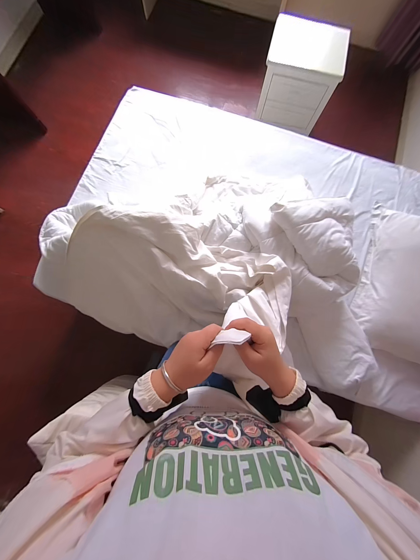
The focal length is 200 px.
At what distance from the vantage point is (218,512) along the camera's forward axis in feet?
0.577

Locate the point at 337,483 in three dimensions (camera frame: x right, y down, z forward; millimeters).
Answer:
(147, 234, 228)

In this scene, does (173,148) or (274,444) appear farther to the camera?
(173,148)

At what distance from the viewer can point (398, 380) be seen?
34.94 inches

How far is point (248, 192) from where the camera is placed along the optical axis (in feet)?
3.294

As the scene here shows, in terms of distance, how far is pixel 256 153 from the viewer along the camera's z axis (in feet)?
3.578

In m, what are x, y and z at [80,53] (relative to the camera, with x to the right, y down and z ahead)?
(-0.884, -1.548, 1.354)

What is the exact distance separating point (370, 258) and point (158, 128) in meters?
1.285

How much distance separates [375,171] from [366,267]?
0.535 metres

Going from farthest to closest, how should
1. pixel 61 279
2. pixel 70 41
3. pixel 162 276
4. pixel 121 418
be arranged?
pixel 70 41 → pixel 61 279 → pixel 162 276 → pixel 121 418

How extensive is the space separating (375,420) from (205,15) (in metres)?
2.976

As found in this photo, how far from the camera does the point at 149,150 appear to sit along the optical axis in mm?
1049

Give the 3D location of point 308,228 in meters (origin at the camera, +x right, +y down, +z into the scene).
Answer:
(0.371, -0.194, 0.743)

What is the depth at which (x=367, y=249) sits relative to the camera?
97.0 centimetres

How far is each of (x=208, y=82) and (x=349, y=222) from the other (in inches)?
70.43

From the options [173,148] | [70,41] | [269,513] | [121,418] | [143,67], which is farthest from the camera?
[143,67]

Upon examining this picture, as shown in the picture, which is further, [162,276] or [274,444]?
[162,276]

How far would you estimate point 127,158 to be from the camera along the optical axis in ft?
3.410

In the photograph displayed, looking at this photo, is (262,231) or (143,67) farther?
(143,67)

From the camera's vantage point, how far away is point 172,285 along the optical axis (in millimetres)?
793

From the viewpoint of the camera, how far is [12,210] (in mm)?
1327

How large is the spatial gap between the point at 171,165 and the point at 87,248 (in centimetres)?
60.6

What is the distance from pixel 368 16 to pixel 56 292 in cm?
274.1
